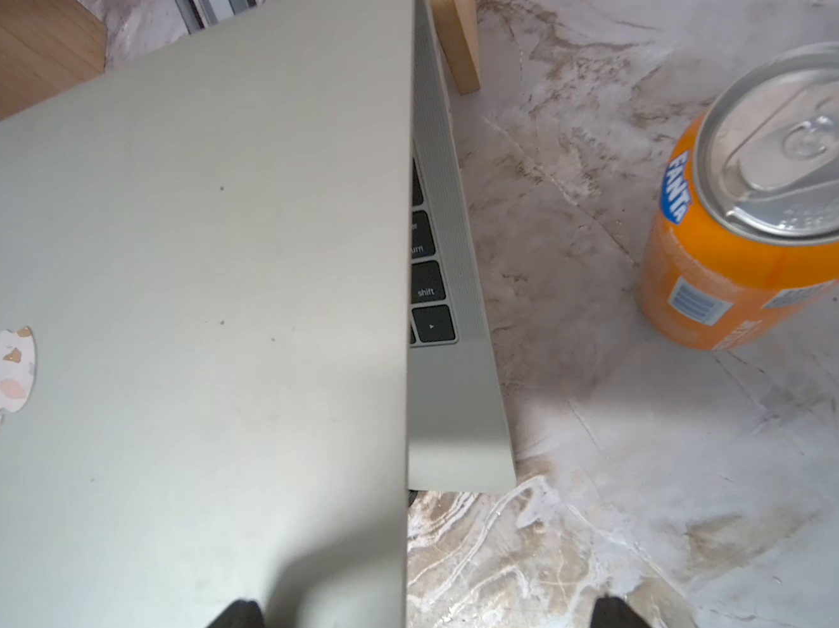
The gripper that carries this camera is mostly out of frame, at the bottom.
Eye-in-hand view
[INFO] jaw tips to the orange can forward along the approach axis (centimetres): 6.5
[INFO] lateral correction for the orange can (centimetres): 9.9 to the right
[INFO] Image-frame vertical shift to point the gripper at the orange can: up
